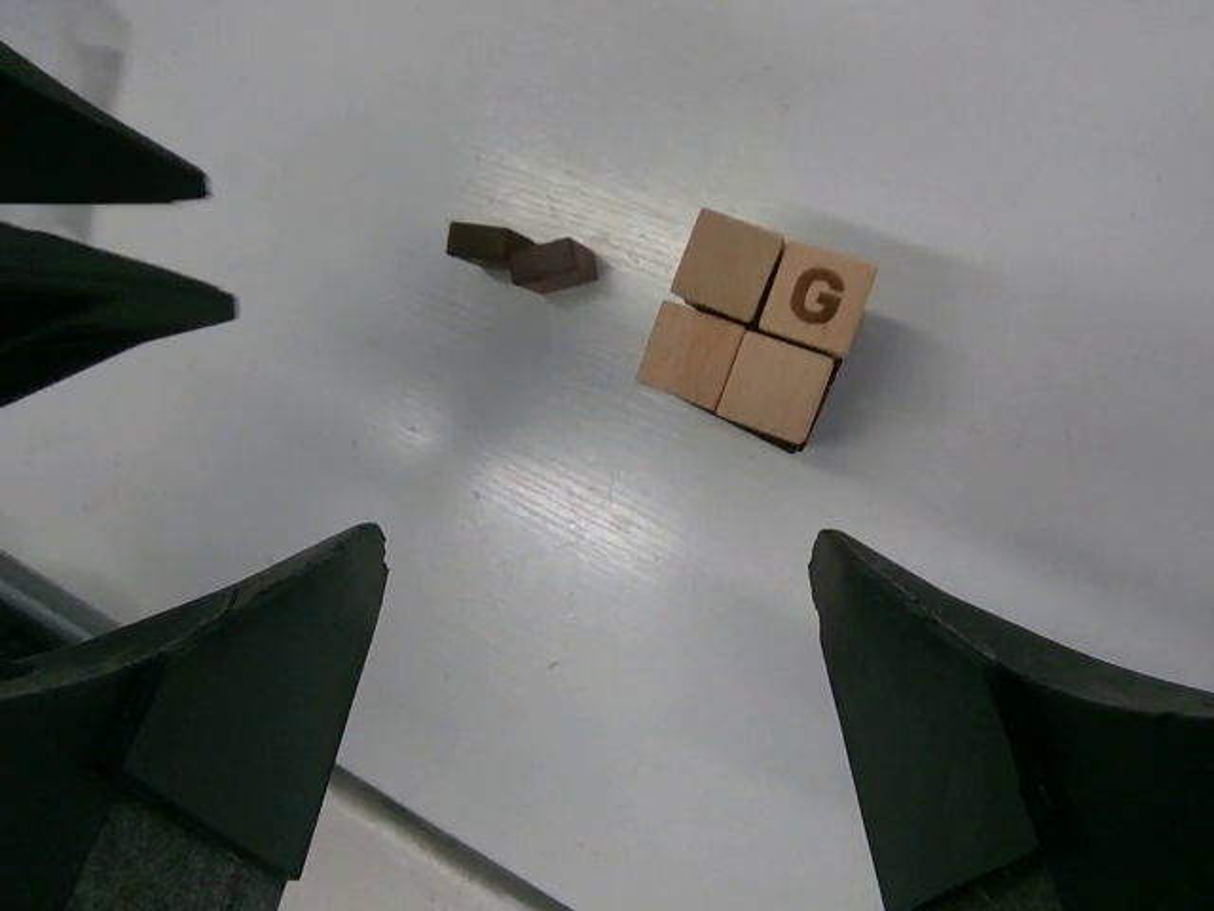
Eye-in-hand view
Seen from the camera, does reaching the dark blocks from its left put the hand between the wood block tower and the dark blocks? no
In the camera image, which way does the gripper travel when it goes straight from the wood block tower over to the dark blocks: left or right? left
